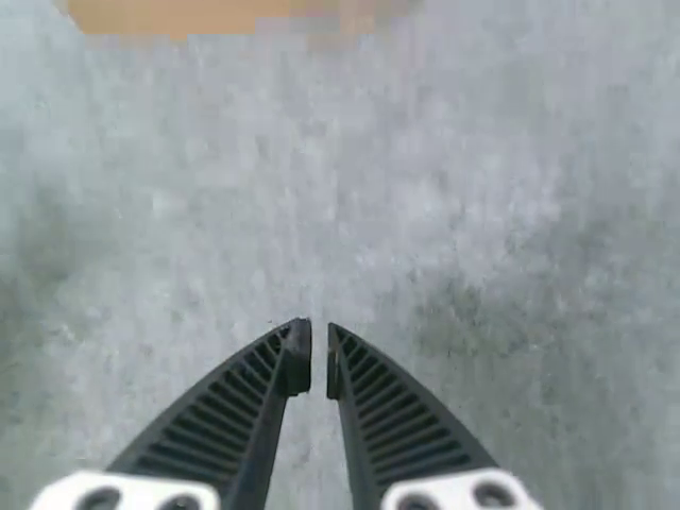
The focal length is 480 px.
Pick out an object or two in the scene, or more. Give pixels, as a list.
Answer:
- box [213,16]

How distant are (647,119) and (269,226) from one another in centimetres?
19.1

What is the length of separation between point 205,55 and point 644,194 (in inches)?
9.20

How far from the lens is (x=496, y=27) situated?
0.256m

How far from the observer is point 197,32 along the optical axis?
0.884 feet

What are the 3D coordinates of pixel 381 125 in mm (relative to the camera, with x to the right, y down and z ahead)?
(16, -66, 243)

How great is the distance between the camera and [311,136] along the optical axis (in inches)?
9.57

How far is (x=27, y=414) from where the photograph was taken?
20.7 cm

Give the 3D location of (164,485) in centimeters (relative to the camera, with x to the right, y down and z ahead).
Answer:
(-2.9, 3.5, 7.4)

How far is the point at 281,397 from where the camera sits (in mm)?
110

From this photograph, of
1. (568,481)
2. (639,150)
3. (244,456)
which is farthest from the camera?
(639,150)

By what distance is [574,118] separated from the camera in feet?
0.776

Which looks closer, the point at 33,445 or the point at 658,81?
the point at 33,445

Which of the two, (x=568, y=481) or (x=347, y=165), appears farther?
(x=347, y=165)

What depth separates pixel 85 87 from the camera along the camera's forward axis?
0.263 meters

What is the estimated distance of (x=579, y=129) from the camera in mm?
235

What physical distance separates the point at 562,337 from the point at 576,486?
57 millimetres

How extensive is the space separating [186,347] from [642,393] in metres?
0.192
